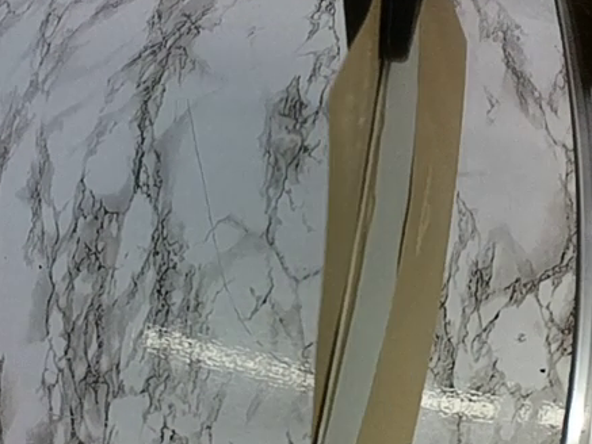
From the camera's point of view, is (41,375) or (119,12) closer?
(41,375)

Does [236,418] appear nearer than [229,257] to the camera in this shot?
Yes

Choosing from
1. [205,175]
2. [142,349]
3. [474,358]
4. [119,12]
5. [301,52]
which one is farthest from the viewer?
[119,12]

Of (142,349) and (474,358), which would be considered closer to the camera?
(474,358)

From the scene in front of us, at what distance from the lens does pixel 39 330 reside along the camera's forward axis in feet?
0.938

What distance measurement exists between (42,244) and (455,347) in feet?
0.979

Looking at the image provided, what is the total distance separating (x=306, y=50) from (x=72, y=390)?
0.304 metres

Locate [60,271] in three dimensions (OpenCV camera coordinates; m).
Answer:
(-0.171, 0.034, 0.301)

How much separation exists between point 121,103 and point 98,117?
0.022 meters

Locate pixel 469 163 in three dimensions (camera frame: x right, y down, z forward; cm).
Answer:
(11.7, -4.1, 29.4)

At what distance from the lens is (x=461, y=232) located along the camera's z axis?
10.89 inches

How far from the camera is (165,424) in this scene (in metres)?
0.253

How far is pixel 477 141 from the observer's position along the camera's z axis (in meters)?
0.300

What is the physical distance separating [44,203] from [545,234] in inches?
14.44

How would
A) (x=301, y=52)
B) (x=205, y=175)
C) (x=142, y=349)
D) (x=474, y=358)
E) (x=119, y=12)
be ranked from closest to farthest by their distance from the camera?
(x=474, y=358) < (x=142, y=349) < (x=205, y=175) < (x=301, y=52) < (x=119, y=12)

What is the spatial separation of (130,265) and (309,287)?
0.122 meters

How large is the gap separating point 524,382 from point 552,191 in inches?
5.15

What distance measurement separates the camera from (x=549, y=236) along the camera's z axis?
10.58 inches

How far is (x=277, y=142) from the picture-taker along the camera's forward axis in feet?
1.042

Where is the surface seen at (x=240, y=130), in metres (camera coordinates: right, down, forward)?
(-0.040, -0.066, 0.325)

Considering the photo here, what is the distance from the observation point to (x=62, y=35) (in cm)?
40.2

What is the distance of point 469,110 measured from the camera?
1.019 feet

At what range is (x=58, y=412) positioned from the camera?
262 mm
